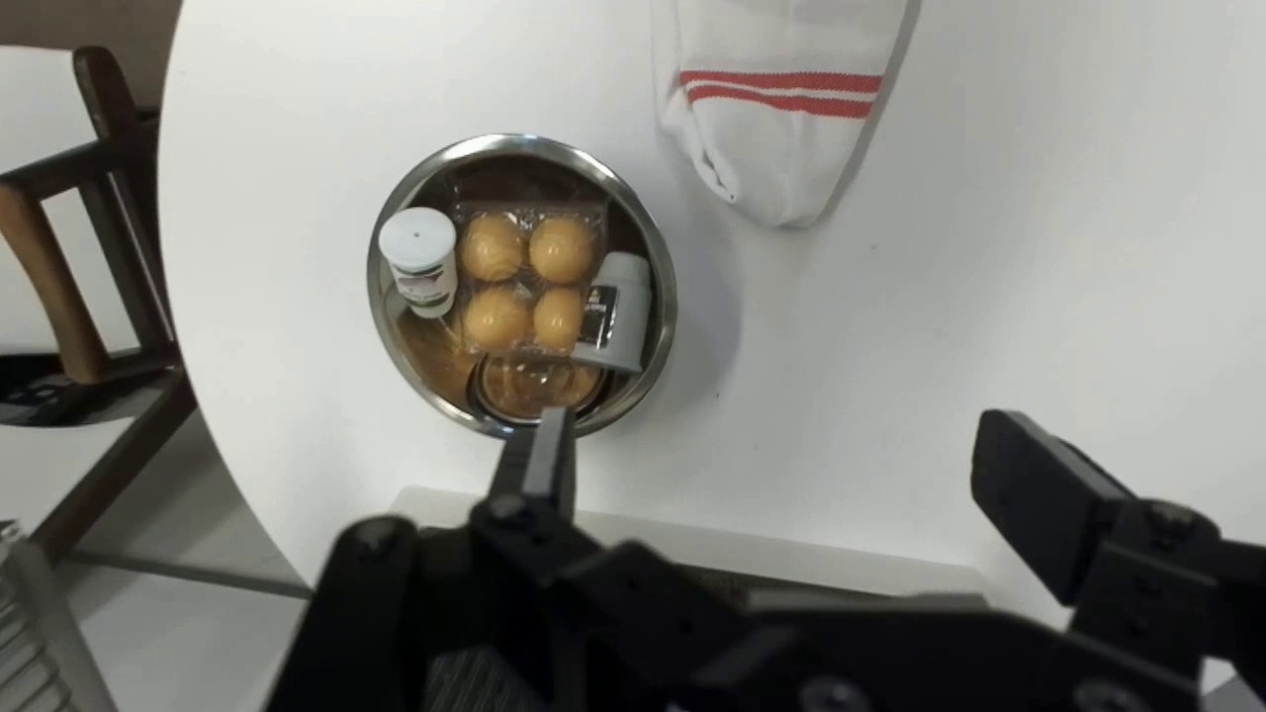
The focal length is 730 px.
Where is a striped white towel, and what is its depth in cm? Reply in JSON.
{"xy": [781, 139], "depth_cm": 43.6}
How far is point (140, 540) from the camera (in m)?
0.973
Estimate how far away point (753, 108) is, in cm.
43.3
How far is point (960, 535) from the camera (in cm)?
54.8
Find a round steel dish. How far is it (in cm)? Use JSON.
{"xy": [668, 298], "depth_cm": 46.6}
